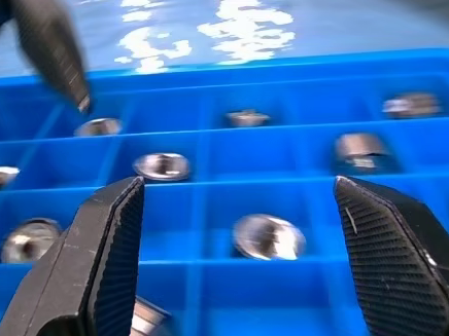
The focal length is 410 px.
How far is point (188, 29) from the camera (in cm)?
50.7
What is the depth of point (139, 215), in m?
0.095
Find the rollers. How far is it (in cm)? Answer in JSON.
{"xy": [266, 235], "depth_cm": 18.3}
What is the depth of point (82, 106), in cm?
12.4
